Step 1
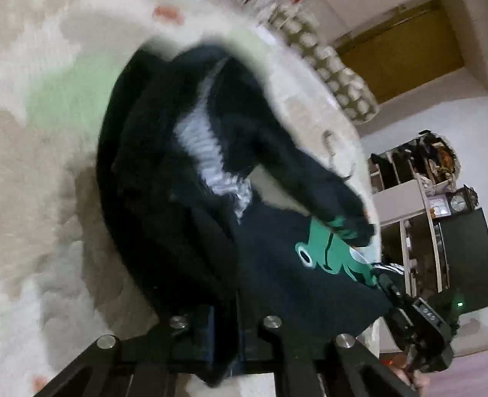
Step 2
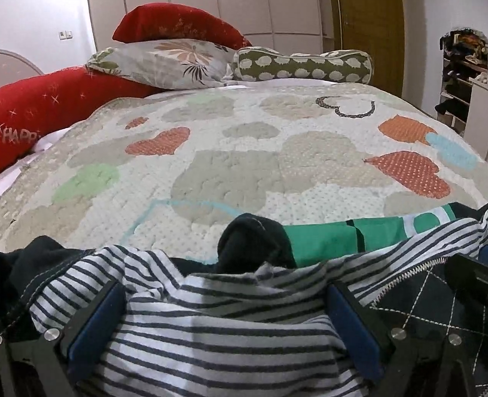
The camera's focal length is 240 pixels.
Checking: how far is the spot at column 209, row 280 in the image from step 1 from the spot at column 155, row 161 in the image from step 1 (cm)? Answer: 6.4 centimetres
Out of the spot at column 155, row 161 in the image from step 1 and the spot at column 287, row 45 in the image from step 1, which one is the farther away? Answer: the spot at column 287, row 45 in the image from step 1
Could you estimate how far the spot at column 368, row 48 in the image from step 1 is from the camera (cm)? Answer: 192.8 centimetres
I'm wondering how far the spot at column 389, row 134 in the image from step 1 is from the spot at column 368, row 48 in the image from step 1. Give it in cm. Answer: 103.0 centimetres
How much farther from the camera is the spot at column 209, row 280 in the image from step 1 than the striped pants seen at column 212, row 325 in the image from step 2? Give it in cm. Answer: 3.2 centimetres
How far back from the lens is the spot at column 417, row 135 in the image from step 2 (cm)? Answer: 25.8 centimetres
